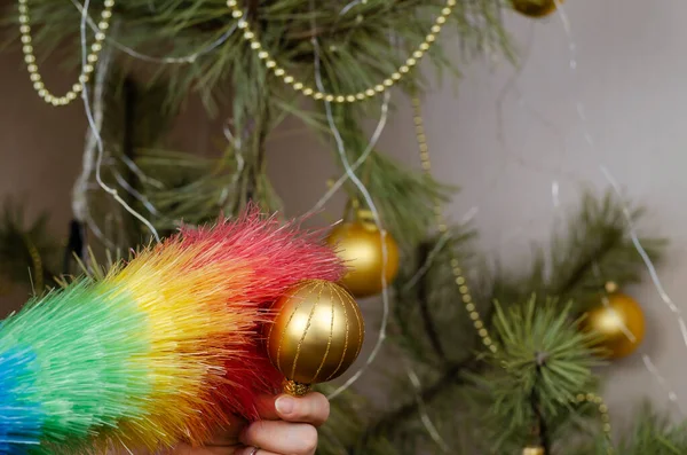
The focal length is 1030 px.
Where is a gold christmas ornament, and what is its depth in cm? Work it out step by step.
Position in the image: (314, 334)
Opposite edges: (292, 394), (333, 283)
Apparent size = sqrt((333 - 292)**2 + (394 - 283)**2) = 118 px
Actual size ~ 7.2 cm
Distance from the camera = focal length * actual size / apparent size = 1030 * 7.2 / 118 = 62.8 cm
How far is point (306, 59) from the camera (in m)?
0.841
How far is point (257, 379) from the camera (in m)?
0.662
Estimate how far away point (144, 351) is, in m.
0.594
